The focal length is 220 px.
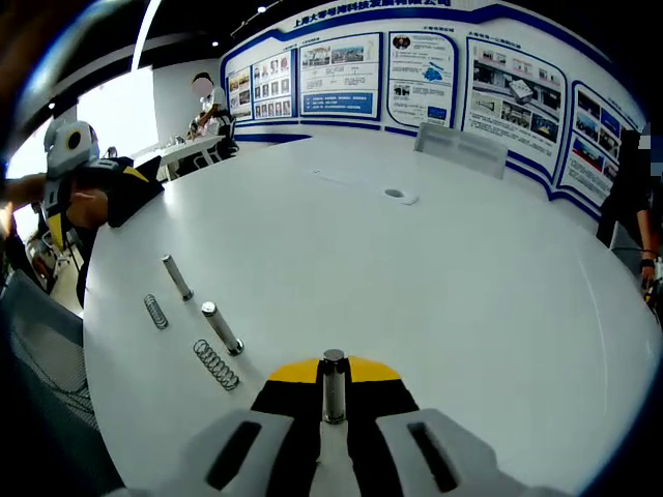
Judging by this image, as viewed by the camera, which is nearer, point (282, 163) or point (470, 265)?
point (470, 265)

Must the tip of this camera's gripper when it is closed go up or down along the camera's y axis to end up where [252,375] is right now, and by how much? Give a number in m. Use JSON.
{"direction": "down", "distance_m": 0.033}

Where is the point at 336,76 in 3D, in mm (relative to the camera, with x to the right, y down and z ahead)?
(8, -2032, 1843)

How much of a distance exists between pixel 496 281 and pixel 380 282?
0.16 metres

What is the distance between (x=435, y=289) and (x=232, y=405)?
0.739 feet

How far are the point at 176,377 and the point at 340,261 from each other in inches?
8.50

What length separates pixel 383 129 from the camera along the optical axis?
1943mm

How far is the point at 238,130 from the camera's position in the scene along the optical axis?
11.341ft

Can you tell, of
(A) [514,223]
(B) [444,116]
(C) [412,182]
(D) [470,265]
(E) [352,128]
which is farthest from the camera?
(E) [352,128]

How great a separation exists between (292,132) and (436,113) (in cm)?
199.7

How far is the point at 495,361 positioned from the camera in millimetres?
146

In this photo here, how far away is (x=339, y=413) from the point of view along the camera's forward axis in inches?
4.79

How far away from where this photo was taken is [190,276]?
23.0 centimetres

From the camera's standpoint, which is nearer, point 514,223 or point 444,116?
point 514,223

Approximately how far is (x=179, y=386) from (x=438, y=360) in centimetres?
22.3

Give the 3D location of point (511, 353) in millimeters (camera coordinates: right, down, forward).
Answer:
(175, 97, 149)

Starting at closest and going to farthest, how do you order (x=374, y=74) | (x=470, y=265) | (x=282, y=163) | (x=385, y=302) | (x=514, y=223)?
(x=385, y=302) < (x=470, y=265) < (x=514, y=223) < (x=282, y=163) < (x=374, y=74)

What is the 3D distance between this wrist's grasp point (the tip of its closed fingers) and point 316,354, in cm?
4.7

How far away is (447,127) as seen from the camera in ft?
2.47

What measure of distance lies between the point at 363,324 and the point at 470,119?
204.6cm

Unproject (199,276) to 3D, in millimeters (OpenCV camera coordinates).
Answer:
(-167, 25, 231)

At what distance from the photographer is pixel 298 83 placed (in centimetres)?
216.1

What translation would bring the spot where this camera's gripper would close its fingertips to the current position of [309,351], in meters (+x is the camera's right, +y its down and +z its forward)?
(-0.026, 0.016, 0.041)

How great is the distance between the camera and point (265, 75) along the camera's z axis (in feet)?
7.71

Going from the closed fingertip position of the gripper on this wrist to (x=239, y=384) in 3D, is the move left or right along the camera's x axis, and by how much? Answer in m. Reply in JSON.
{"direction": "left", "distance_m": 0.079}

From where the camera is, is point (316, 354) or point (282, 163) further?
point (282, 163)

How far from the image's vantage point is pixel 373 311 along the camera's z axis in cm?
20.1
